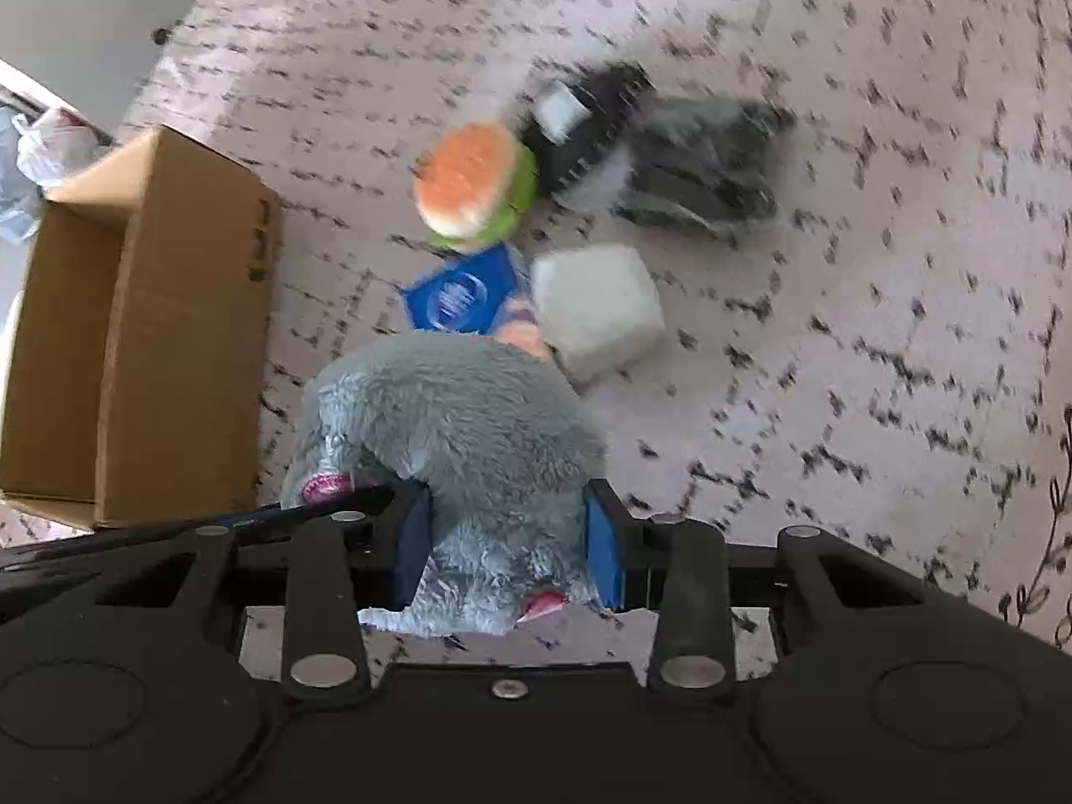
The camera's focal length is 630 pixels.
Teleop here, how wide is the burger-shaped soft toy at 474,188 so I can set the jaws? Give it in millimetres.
About 54 millimetres.
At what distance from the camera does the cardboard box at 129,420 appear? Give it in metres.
It's roughly 0.240 metres from the lens.
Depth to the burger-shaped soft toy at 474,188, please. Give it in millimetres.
The burger-shaped soft toy at 474,188 sits about 251 millimetres away.
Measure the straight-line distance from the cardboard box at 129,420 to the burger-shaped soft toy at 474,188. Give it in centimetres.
Estimated: 18.3 centimetres.
